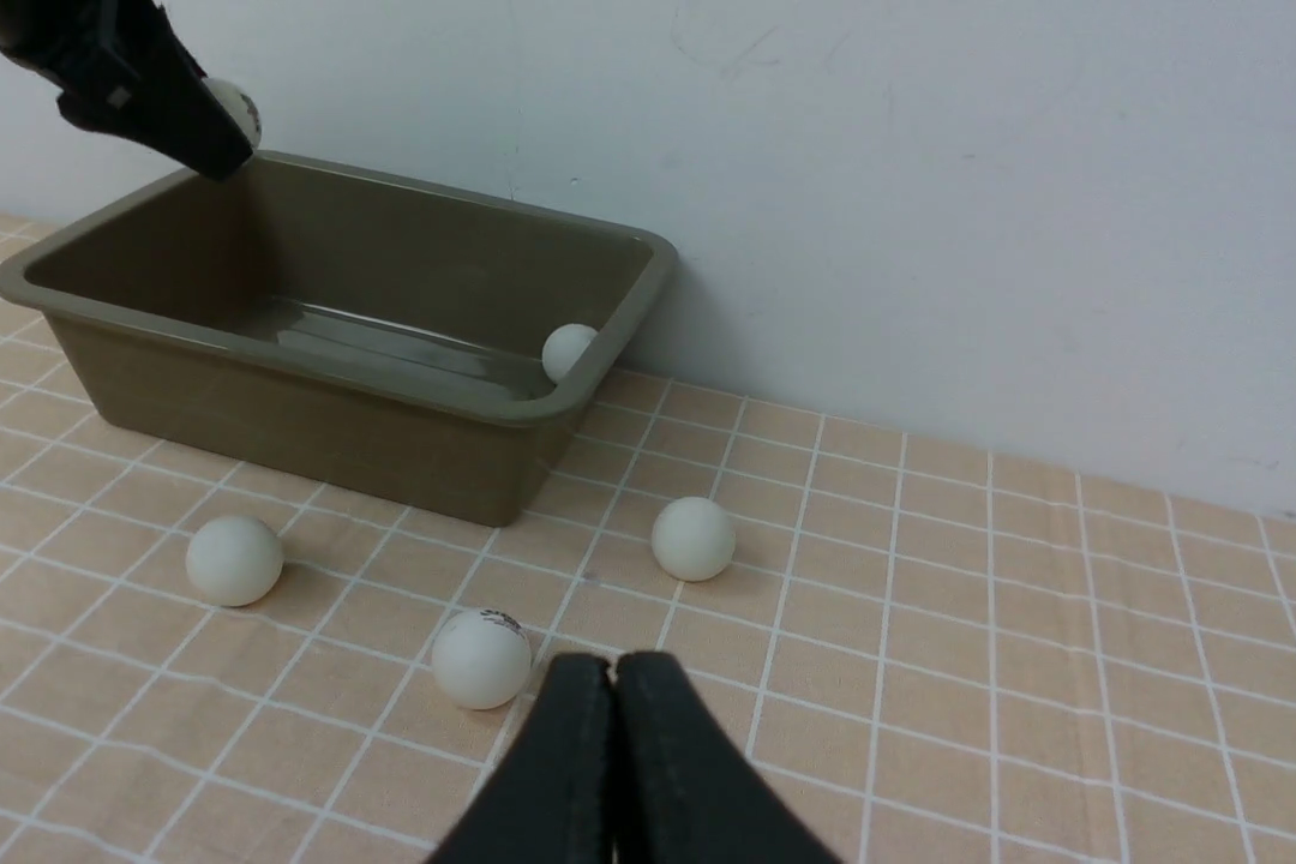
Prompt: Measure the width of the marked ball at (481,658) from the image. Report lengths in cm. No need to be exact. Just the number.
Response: 4

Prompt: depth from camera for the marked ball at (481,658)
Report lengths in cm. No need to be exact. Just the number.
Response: 43

